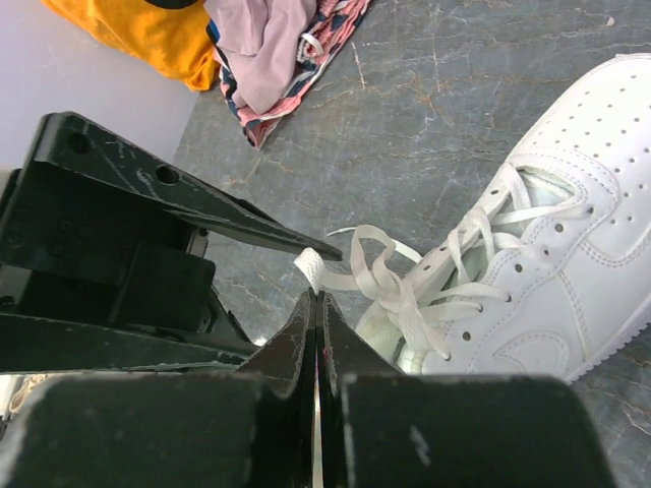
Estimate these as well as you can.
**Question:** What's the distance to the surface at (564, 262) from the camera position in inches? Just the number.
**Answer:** 6.9

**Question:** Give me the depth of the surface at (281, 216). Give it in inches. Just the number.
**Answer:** 17.5

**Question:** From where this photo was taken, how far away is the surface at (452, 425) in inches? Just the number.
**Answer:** 1.2

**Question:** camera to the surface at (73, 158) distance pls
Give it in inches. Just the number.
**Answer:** 5.7

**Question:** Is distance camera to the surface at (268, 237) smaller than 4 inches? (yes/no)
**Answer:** No

